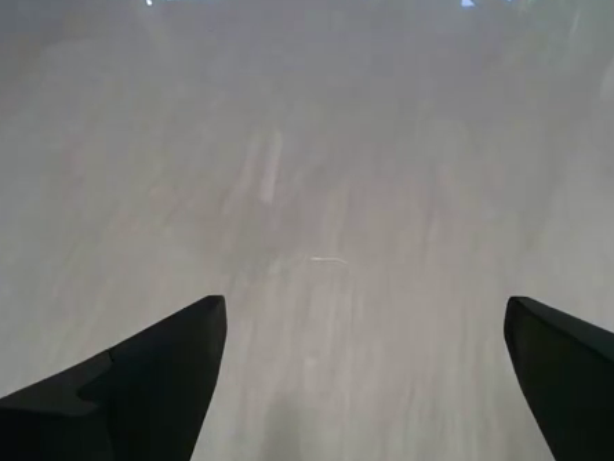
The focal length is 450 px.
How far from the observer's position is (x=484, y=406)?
0.397 ft

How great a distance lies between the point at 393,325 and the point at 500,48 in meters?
0.152

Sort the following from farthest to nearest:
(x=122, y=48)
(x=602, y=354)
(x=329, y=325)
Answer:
(x=122, y=48) > (x=329, y=325) > (x=602, y=354)

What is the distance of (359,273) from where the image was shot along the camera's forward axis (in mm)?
152

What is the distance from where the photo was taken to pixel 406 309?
142 millimetres

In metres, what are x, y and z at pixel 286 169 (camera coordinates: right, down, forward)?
(-0.009, -0.026, 0.188)

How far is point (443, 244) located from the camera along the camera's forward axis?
6.06 inches

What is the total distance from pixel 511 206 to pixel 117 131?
18.4cm

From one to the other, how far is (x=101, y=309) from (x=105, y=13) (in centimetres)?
23.9

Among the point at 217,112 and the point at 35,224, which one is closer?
the point at 35,224

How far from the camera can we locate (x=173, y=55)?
0.846ft

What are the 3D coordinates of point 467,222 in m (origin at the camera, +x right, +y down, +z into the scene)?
(0.057, -0.003, 0.158)

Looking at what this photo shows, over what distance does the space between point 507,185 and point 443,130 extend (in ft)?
0.124

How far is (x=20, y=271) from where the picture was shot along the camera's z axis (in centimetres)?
17.9

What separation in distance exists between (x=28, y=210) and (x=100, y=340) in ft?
0.280

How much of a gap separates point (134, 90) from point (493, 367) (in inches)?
8.69

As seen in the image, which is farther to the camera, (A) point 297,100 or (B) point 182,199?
(A) point 297,100

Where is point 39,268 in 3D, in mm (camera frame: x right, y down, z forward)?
(-107, 15, 178)

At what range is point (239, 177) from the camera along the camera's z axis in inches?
7.48

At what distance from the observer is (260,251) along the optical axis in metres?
0.165

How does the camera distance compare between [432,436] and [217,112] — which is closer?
[432,436]

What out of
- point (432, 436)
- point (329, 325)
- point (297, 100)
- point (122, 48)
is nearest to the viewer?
point (432, 436)

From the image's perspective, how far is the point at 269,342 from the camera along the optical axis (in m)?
0.143
